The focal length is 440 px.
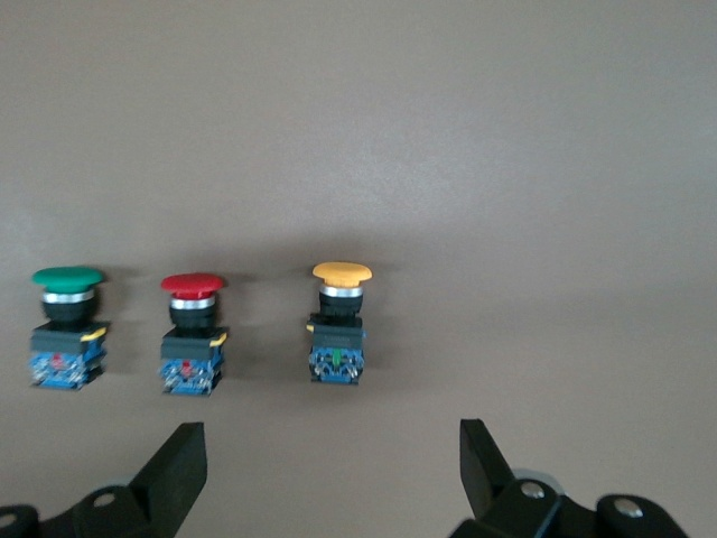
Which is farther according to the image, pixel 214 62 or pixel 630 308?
pixel 630 308

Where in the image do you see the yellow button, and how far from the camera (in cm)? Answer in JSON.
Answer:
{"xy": [341, 319], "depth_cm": 29.8}

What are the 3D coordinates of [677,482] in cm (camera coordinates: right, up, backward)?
(25.1, -16.9, -34.2)

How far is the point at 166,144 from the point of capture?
300 mm

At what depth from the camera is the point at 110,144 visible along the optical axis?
29.8cm

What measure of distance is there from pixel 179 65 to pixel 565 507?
32.4 cm

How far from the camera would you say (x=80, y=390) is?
0.32 metres

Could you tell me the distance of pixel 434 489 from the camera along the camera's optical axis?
1.105 ft

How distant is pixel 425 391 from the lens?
32.7cm

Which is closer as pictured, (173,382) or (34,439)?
(173,382)

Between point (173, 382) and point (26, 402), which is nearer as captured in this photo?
point (173, 382)

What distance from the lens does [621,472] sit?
0.34 m

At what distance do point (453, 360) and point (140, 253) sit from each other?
24.1 centimetres

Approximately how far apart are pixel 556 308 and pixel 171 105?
1.021 feet

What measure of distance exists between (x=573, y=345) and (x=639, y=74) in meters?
0.20

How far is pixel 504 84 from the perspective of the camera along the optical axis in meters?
0.30

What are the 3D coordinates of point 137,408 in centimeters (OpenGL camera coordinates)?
(-16.8, -10.3, -32.2)

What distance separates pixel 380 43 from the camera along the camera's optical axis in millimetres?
295
